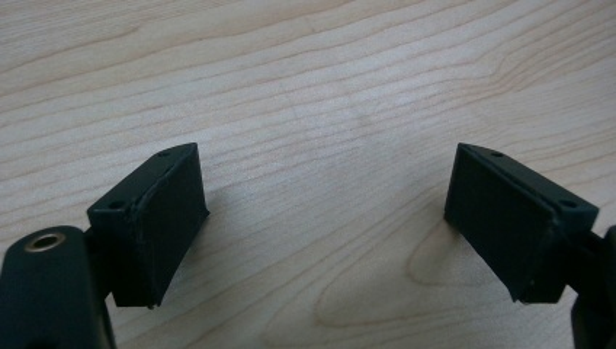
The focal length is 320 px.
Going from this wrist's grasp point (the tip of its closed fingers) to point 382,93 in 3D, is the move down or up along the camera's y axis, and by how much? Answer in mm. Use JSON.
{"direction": "up", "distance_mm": 27}

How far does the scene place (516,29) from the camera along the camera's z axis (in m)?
0.140

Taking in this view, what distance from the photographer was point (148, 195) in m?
0.064

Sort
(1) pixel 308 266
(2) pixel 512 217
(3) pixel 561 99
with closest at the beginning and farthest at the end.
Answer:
1. (2) pixel 512 217
2. (1) pixel 308 266
3. (3) pixel 561 99

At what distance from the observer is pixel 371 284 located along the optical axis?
0.094 meters

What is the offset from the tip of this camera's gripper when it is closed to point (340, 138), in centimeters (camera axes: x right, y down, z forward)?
(0.7, -0.8, 0.6)

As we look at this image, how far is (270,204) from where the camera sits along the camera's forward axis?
0.103m

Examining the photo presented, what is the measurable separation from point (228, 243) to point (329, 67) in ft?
0.256

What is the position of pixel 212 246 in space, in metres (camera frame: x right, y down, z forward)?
(-0.030, 0.022, 0.098)

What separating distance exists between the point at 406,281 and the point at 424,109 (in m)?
0.064

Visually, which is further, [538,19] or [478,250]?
[538,19]

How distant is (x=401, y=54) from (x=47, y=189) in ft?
0.458

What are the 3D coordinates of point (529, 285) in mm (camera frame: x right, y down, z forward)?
(48, 24, 67)

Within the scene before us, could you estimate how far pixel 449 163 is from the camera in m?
0.111

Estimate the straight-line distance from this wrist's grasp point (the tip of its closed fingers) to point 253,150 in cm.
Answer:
2.4

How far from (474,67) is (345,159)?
7.1cm

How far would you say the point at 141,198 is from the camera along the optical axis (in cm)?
6.2

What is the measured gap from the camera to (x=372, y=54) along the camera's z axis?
0.131 metres

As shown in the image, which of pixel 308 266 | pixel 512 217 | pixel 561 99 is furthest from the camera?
pixel 561 99

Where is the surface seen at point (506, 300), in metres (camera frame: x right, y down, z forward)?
(0.059, 0.037, 0.093)

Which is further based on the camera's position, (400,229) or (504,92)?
(504,92)

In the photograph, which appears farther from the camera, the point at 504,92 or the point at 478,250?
the point at 504,92

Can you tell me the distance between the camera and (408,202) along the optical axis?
105 millimetres

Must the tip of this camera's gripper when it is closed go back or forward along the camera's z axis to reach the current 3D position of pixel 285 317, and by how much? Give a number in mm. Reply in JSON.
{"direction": "back", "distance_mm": 18}

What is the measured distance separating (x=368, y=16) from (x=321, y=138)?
0.218 ft

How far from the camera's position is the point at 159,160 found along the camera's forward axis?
7.8 centimetres

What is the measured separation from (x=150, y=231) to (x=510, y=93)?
0.136 meters
